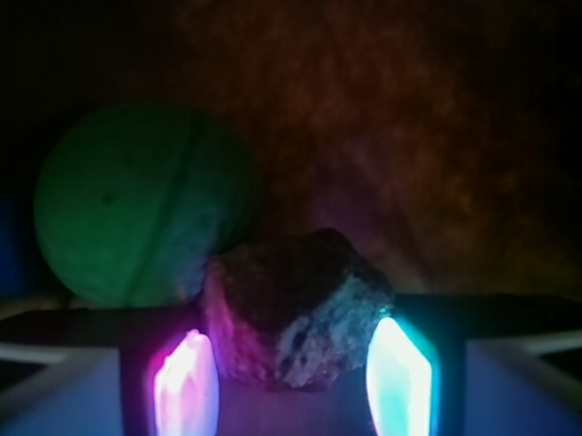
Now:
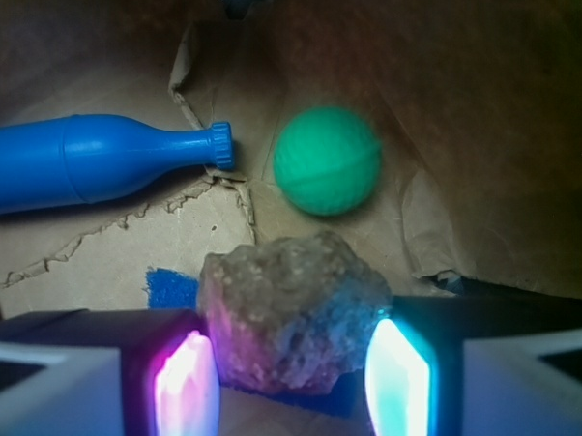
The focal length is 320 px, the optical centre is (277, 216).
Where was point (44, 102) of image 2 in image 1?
out of view
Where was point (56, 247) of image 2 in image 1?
out of view
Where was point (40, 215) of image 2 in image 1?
out of view
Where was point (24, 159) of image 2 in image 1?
out of view
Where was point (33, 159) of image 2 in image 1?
out of view
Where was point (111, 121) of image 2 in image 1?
out of view
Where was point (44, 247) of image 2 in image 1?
out of view
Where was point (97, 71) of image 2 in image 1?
out of view
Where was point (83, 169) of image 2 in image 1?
out of view
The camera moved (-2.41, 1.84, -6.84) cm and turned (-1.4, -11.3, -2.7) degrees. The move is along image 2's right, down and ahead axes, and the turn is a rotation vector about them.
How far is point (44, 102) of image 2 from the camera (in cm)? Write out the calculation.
Match in image 1: out of view, so can't triangulate
Estimated depth ≈ 13.8 cm
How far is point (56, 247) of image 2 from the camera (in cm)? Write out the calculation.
Match in image 1: out of view, so can't triangulate
Estimated depth ≈ 12.3 cm
